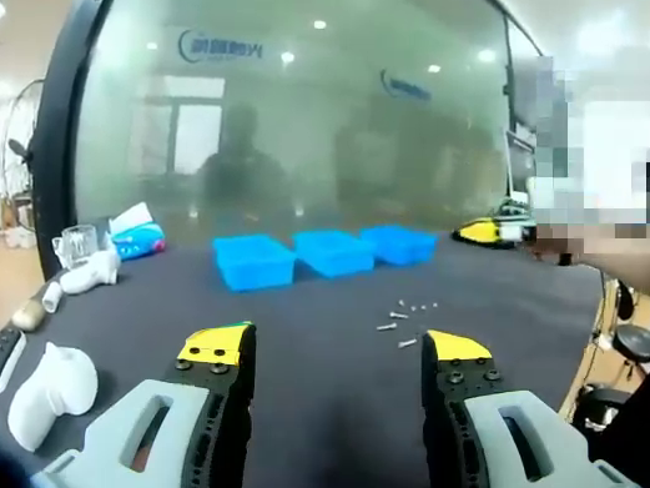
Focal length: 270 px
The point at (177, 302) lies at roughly 34 cm from the camera.
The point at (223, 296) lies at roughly 38 cm from the camera.
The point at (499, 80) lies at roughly 101 cm from the camera.
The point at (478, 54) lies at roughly 89 cm from the camera.
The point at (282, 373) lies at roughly 23 cm from the camera.
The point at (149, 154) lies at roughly 53 cm from the camera.
